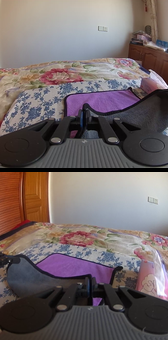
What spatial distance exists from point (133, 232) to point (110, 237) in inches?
8.75

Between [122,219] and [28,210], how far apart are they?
160.2 centimetres

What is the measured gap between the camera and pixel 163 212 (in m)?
0.964

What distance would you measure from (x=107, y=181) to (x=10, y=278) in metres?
1.633

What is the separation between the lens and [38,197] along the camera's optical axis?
1.429 metres

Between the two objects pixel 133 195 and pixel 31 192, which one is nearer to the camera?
pixel 133 195

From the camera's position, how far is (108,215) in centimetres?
141.0

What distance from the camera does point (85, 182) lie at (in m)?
1.267

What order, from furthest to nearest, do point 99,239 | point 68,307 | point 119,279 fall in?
point 99,239 > point 119,279 > point 68,307

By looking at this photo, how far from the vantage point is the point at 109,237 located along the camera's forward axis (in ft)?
2.185

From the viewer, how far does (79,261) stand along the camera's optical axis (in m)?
0.366

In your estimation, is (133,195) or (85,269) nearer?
(85,269)

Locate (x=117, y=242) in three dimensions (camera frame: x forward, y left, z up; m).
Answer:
(0.584, -0.214, 0.089)

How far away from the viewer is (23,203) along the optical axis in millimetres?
783

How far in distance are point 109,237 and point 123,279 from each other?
0.435m

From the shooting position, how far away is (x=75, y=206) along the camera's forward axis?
1566 millimetres

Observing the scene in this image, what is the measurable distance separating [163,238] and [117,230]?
40.9 cm

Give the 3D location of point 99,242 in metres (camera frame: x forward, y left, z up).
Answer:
(0.586, -0.095, 0.081)

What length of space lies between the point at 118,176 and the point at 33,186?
1461 millimetres

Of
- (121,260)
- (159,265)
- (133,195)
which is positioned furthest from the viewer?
(133,195)

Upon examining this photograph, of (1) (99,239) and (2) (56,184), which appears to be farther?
(2) (56,184)

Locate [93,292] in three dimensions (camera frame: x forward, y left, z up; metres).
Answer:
(0.091, -0.010, -0.036)

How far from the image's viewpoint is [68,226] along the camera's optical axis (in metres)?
0.895
